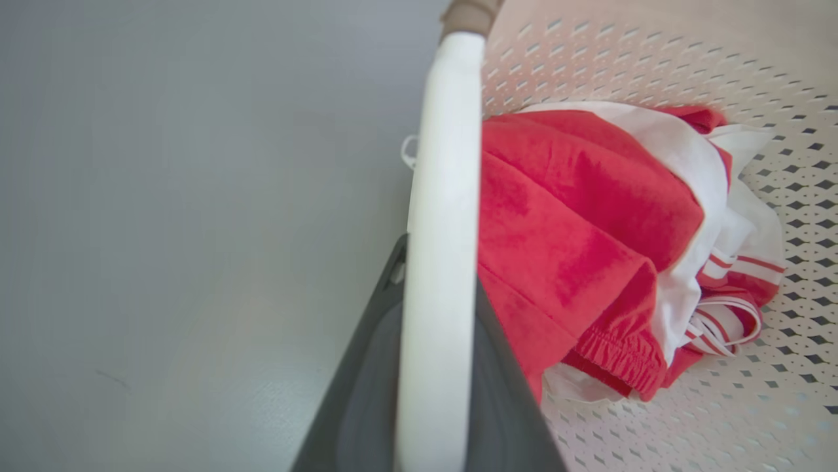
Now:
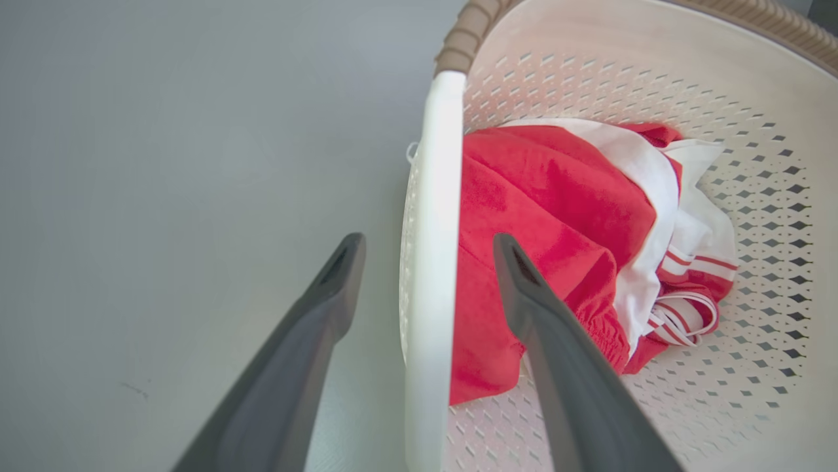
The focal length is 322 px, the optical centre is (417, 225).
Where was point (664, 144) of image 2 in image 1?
[707, 130]
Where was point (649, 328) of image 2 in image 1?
[686, 339]
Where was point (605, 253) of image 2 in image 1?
[645, 263]
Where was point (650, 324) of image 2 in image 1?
[687, 335]
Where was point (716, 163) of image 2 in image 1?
[763, 151]
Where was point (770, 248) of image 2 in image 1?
[824, 249]
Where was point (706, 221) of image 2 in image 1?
[750, 217]
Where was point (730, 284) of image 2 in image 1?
[776, 288]
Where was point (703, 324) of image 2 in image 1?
[744, 332]
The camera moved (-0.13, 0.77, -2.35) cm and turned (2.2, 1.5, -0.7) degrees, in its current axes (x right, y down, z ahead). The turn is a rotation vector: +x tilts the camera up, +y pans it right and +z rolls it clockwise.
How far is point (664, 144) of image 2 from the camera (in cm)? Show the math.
In image 1: (707, 130)
Lens distortion: too large to triangulate
Depth by eye ≈ 20.3 cm
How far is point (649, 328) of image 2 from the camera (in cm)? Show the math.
In image 1: (686, 339)
Lens distortion: too large to triangulate
Depth by eye ≈ 20.5 cm
